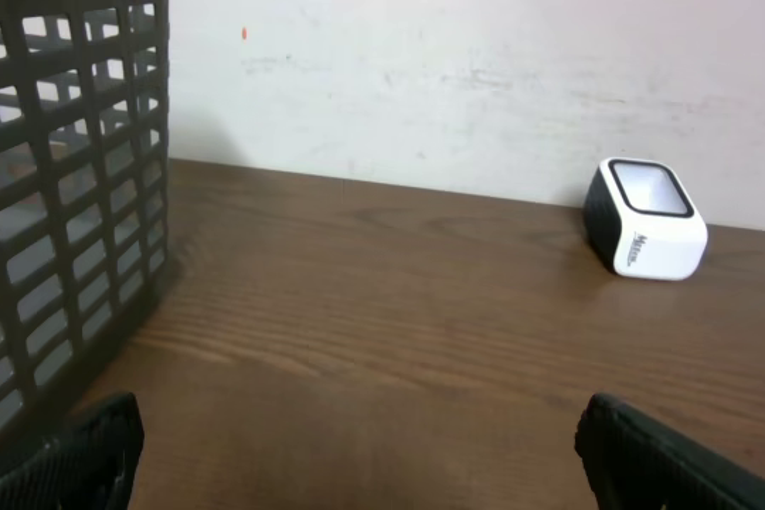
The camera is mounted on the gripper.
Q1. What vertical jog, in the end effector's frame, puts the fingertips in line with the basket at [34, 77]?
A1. 5.6 centimetres up

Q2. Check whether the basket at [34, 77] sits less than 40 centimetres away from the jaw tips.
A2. Yep

